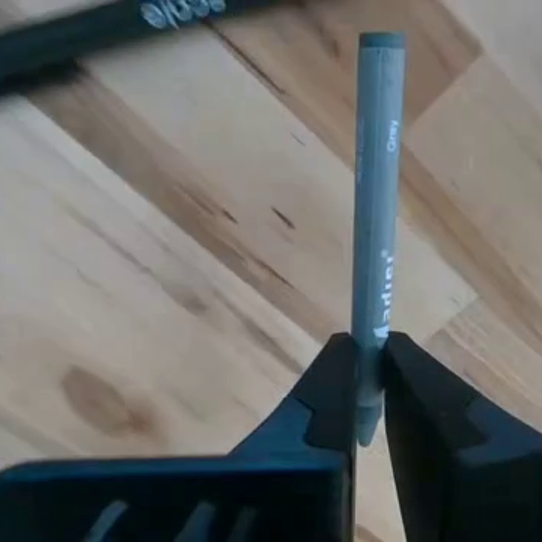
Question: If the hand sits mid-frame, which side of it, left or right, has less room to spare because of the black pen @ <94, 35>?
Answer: left

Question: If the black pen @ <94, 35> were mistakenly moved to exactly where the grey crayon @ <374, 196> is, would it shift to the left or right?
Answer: right

